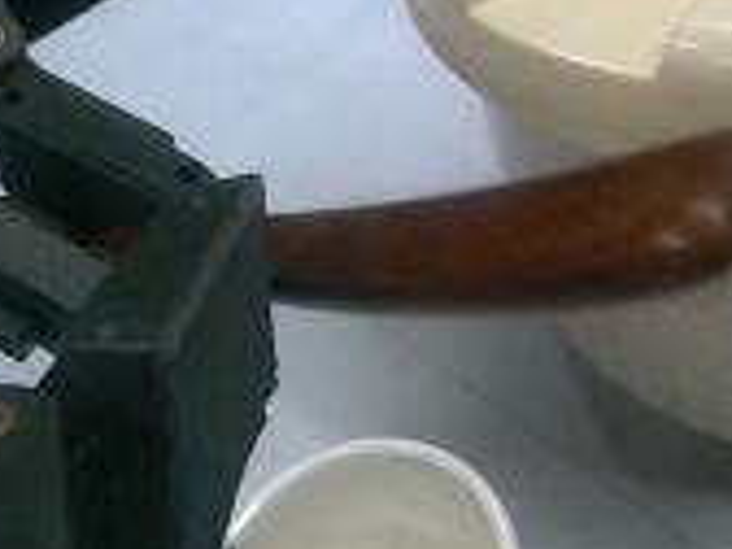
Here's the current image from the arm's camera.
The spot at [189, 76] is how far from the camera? 46.0 cm
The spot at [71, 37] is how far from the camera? 51.4 cm
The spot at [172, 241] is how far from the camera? 8.8 cm
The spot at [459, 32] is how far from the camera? 17.9 cm
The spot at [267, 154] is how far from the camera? 40.3 cm
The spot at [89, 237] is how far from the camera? 16.2 cm
